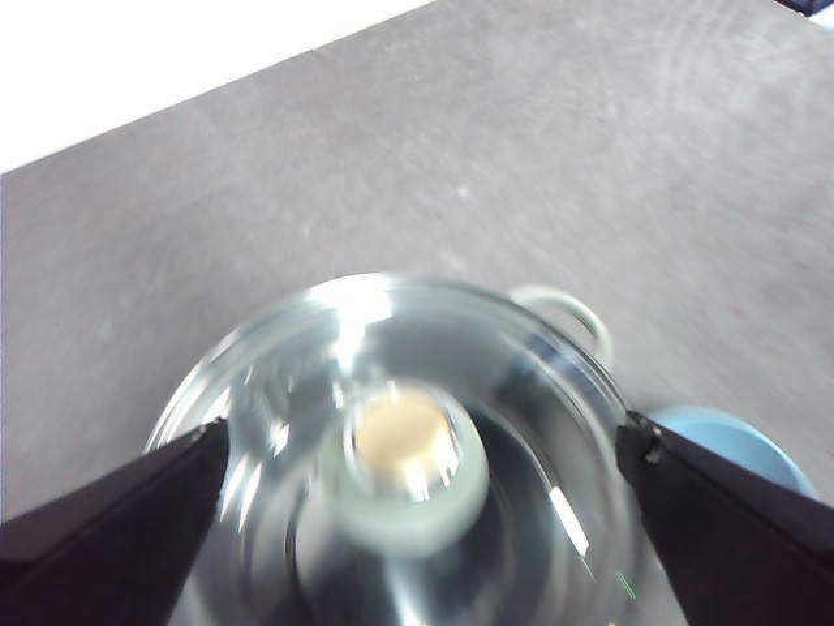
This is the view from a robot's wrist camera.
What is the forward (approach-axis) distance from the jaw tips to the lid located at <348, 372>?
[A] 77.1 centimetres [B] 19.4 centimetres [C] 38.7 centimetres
B
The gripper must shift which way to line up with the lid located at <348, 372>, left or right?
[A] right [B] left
B
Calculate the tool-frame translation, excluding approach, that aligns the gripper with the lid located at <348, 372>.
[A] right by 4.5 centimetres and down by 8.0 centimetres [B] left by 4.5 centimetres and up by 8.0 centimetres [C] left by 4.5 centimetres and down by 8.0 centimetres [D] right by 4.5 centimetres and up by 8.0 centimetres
C
